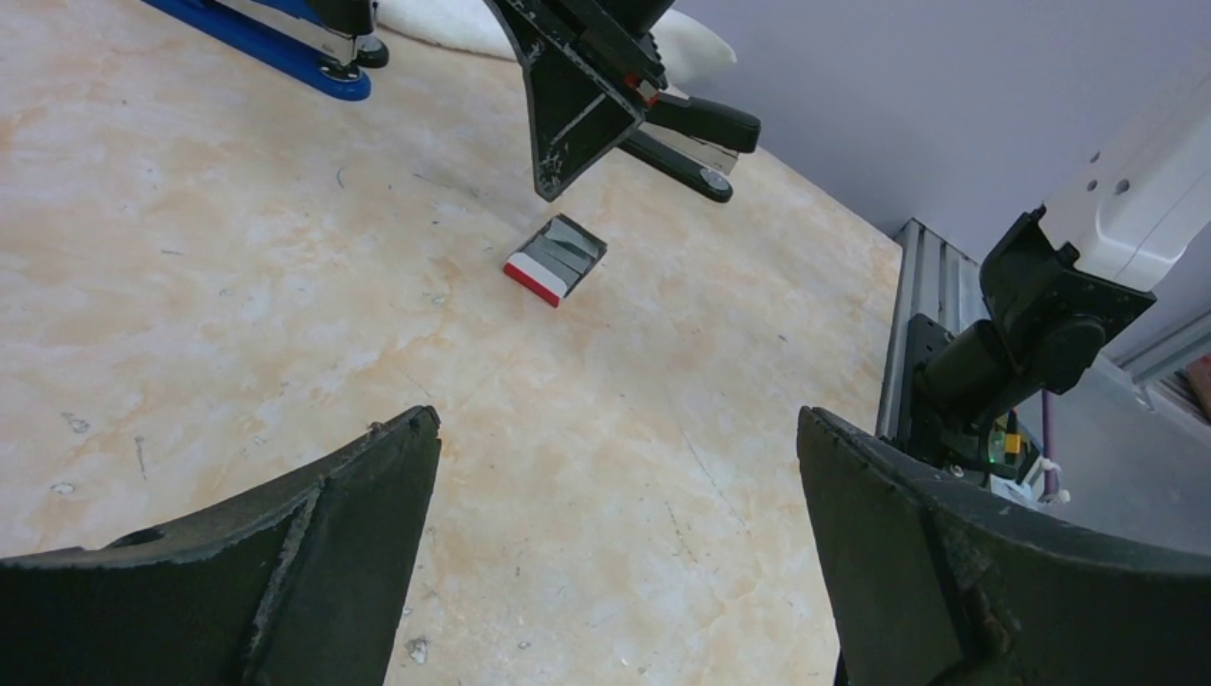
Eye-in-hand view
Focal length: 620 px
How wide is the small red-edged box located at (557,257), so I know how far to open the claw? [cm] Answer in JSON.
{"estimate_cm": 4.0}
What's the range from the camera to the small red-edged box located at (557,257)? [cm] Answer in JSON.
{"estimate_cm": 37.8}
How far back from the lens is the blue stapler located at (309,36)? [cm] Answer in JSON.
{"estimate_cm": 38.1}
